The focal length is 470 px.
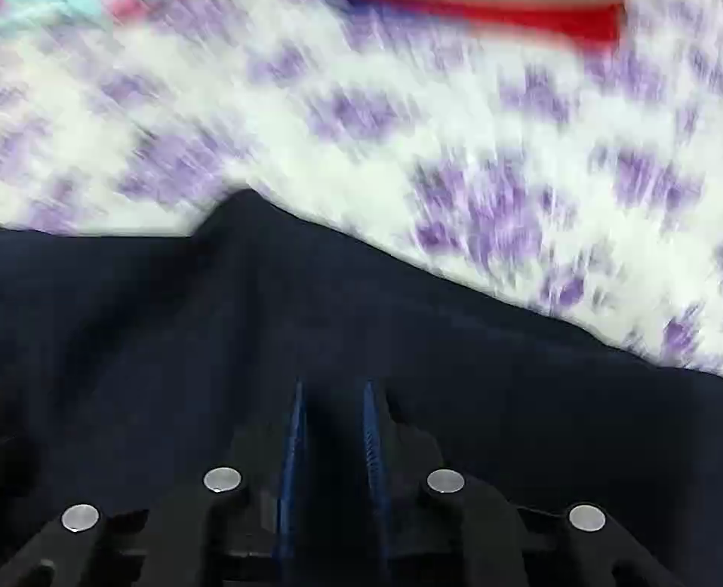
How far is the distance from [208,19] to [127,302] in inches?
10.04

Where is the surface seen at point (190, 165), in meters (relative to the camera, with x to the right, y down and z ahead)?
(-0.096, -0.072, 0.244)

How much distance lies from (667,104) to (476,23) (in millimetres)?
142

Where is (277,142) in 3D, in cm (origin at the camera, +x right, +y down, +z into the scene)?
(-4.6, -8.3, 24.5)

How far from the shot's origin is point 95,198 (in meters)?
0.232

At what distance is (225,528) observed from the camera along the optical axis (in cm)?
7.2

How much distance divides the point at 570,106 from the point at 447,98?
0.074 metres

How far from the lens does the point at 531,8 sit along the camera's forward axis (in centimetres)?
26.0

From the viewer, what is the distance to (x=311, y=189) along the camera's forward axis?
228 mm

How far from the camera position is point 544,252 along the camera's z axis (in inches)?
7.76

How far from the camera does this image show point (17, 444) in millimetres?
155

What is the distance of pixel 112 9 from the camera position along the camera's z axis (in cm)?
31.6

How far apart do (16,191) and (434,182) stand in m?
0.267

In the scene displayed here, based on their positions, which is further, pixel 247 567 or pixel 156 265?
pixel 156 265

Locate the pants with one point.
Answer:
(481, 364)

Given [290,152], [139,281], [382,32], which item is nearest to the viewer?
[139,281]

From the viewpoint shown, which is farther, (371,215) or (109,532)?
(371,215)

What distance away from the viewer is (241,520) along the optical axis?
0.242ft
